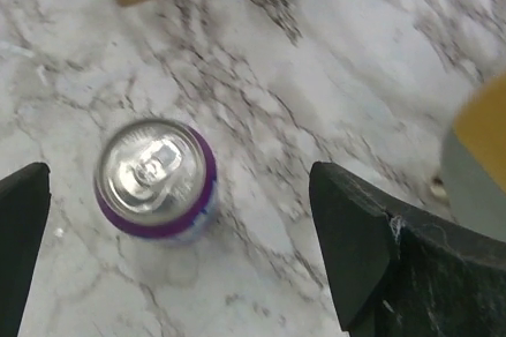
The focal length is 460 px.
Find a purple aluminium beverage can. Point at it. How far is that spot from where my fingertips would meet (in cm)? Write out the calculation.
Where the fingertips would meet: pixel (179, 171), depth: about 14.9 cm
Purple aluminium beverage can: pixel (156, 170), depth: about 22.5 cm
Ahead = object depth - fingertip depth = 22.5 - 14.9 = 7.6 cm
Right of the fingertips: about -1.5 cm
Down from the fingertips: about 0.9 cm
Straight-line distance = sqrt(ahead^2 + right^2 + down^2) = sqrt(7.6^2 + (-1.5)^2 + 0.9^2) = 7.8 cm
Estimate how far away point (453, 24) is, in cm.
36.9
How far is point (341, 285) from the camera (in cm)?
11.8
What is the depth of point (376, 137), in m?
0.341
